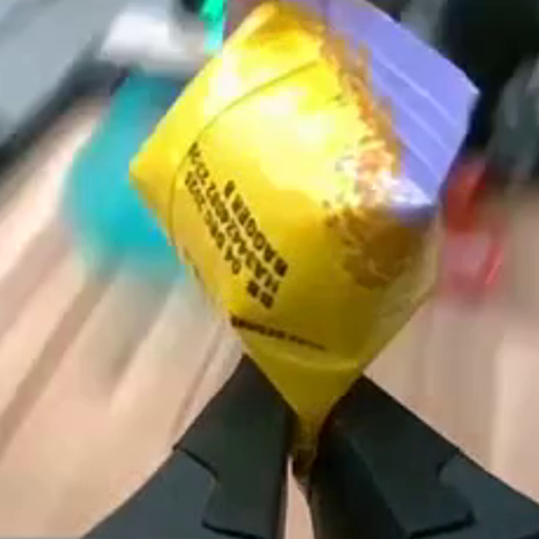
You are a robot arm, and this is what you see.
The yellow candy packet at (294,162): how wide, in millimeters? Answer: It's about 39 millimetres across.
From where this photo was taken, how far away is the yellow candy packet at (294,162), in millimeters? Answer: Roughly 85 millimetres from the viewpoint.
